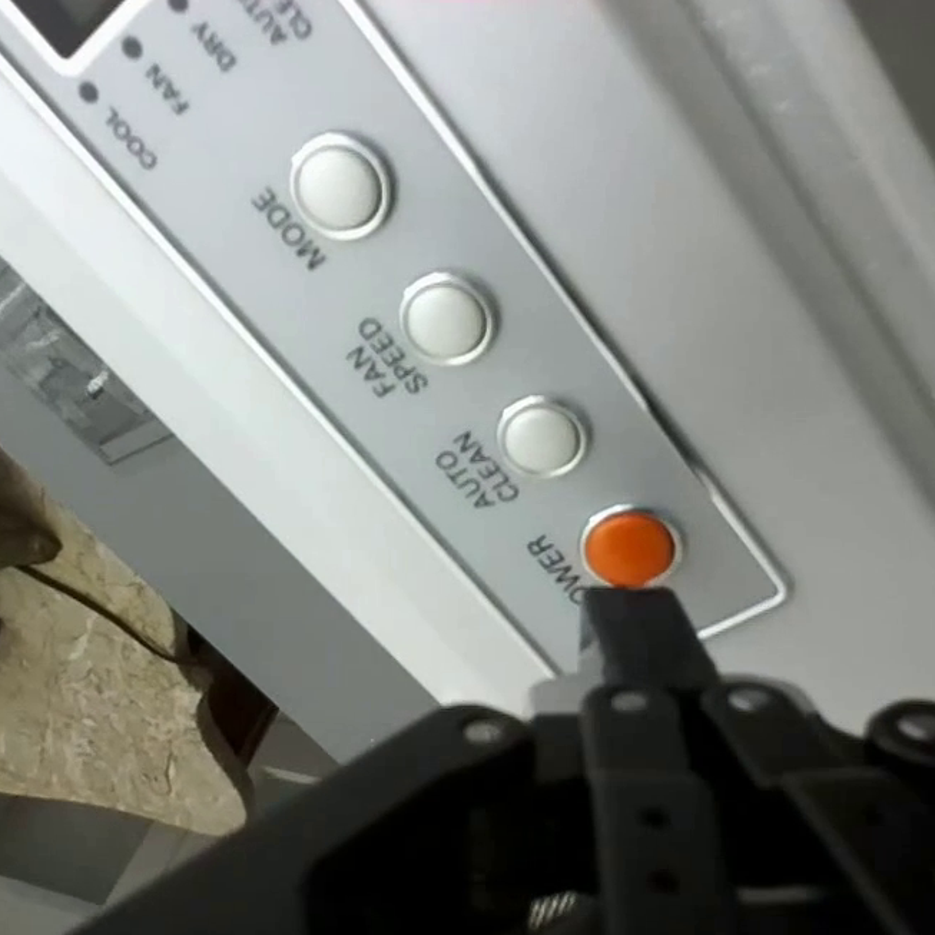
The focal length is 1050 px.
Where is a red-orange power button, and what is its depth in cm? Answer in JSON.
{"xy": [630, 550], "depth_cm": 18.1}
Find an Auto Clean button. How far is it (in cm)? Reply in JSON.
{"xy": [541, 435], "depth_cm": 17.2}
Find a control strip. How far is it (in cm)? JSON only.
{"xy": [533, 331], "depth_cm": 16.2}
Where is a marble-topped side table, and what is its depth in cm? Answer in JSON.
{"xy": [82, 716], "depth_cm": 79.7}
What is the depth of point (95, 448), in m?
0.253
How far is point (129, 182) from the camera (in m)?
0.159
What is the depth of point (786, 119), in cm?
14.8
